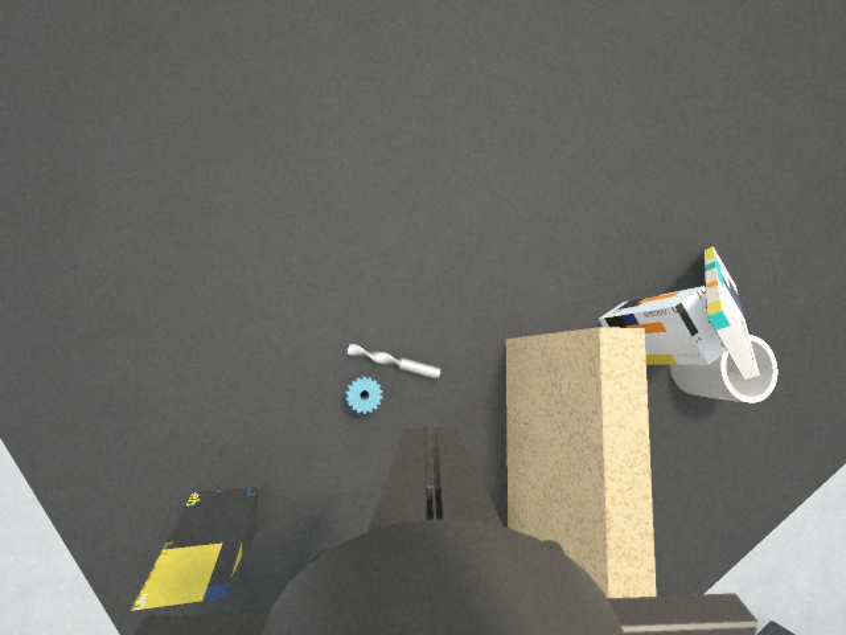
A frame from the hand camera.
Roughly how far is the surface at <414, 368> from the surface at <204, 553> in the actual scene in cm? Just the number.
18
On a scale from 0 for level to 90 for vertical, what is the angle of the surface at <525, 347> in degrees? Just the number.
90
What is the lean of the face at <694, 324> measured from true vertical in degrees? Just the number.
89
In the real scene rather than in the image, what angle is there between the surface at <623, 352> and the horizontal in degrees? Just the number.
0
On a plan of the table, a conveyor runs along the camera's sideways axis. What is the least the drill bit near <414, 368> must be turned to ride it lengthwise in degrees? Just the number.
15
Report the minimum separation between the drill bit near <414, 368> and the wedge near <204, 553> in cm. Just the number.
12
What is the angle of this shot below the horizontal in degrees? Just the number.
78
